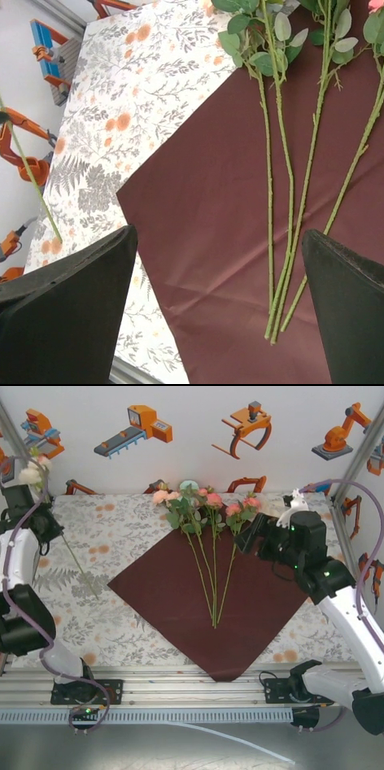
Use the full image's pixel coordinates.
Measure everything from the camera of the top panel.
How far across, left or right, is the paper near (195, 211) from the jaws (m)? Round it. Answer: left 0.04 m
